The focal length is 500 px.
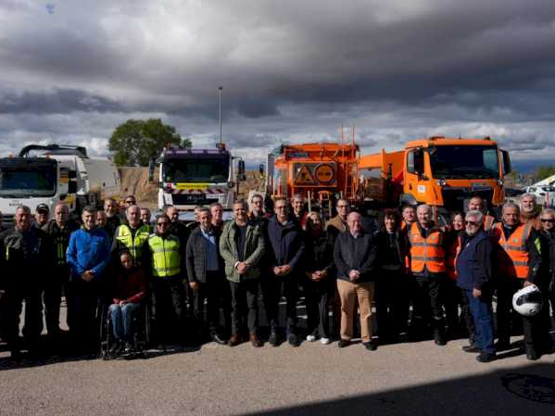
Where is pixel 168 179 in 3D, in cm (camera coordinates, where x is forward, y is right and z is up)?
(1345, -296, 78)

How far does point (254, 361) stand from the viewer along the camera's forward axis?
5.83 metres

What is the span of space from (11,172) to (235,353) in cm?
974

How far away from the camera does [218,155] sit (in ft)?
45.1

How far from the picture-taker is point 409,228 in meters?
6.74

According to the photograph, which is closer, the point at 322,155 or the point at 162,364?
the point at 162,364

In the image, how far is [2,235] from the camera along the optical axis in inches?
239

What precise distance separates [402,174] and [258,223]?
740cm

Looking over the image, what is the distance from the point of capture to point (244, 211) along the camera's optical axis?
649 centimetres

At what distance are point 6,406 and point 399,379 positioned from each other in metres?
3.89

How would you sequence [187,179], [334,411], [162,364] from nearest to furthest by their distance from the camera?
[334,411] < [162,364] < [187,179]

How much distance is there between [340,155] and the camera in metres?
14.7

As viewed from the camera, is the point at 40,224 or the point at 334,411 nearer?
the point at 334,411

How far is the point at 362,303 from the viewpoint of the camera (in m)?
6.43

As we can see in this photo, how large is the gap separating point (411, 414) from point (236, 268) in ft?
8.80

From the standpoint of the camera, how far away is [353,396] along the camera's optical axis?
490 cm

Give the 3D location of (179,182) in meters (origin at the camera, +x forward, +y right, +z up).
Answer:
(13.39, -2.65, 0.67)

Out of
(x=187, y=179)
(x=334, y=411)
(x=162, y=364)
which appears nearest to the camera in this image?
(x=334, y=411)

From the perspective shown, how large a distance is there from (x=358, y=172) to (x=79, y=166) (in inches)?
333

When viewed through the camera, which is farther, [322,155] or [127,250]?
[322,155]

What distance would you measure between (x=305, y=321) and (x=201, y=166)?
706 cm

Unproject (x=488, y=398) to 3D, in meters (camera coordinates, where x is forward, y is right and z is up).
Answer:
(4.92, 2.00, -1.82)

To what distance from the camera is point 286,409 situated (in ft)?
15.0
